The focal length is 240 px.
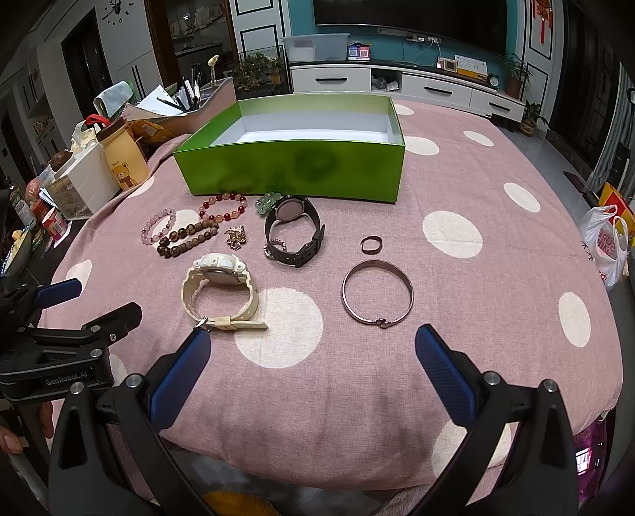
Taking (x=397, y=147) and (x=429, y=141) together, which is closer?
(x=397, y=147)

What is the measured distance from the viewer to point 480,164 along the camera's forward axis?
0.32 m

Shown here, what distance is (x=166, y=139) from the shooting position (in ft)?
1.46

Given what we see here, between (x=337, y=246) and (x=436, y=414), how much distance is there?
173 millimetres

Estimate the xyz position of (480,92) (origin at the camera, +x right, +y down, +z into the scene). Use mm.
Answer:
(1347, -1332, 1278)

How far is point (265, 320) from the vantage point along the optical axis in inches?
7.58

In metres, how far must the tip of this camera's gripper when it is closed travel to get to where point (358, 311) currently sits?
0.07

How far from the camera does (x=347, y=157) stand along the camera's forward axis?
230 mm

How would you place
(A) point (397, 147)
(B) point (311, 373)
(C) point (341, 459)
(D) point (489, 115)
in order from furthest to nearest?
(D) point (489, 115)
(A) point (397, 147)
(B) point (311, 373)
(C) point (341, 459)

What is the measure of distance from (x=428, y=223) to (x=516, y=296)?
4.99 inches

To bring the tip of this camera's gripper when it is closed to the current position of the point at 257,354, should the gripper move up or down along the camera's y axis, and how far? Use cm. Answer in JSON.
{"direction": "down", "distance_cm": 3.8}

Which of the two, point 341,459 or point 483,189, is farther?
point 483,189

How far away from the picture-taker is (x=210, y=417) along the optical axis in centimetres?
14.3

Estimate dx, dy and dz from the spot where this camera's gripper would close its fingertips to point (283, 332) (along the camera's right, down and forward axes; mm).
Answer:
(-25, 23, 56)

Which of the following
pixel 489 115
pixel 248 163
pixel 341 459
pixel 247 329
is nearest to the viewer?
pixel 341 459

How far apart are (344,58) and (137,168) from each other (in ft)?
5.77

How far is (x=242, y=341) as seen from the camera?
0.18 m

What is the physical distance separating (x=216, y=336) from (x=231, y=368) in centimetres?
3.2

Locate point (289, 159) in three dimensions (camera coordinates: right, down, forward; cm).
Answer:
(-2.6, -10.4, 24.4)

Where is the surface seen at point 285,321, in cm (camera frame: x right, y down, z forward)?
(-2.3, 5.1, 19.1)

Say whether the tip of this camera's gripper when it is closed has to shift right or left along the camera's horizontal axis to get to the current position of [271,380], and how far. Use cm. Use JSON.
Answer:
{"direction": "left", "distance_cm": 3.2}

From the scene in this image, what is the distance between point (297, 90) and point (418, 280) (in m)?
1.93

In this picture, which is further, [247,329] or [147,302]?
[147,302]

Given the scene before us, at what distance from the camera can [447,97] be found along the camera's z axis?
141.0 centimetres

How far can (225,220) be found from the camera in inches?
10.76

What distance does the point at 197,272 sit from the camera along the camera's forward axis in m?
0.19

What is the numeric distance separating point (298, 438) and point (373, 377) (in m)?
0.07
